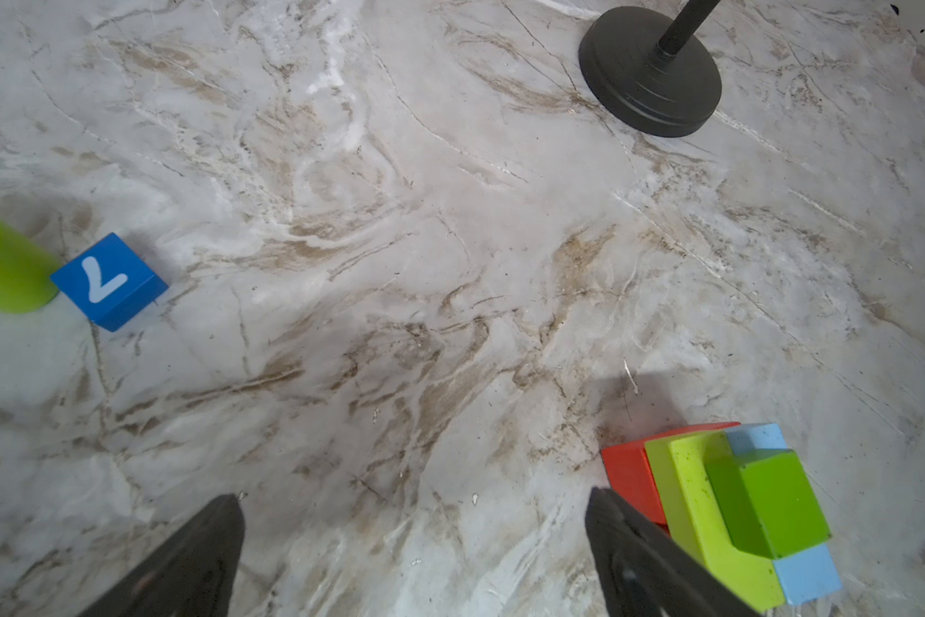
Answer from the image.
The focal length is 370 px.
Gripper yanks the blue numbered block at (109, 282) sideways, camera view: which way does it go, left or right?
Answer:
right
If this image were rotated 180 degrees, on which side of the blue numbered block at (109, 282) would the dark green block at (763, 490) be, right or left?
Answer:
left
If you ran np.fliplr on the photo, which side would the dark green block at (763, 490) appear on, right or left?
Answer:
left
